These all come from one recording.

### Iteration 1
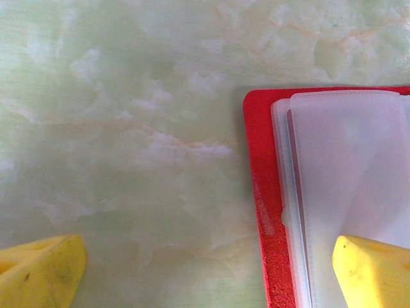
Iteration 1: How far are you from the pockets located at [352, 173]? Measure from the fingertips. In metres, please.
0.07 meters

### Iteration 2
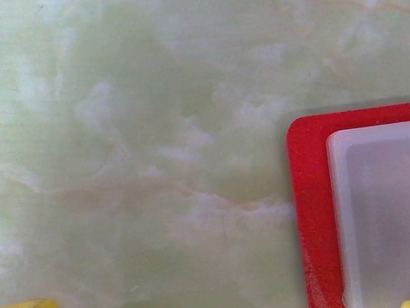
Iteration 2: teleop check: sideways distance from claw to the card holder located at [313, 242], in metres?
right by 0.03 meters
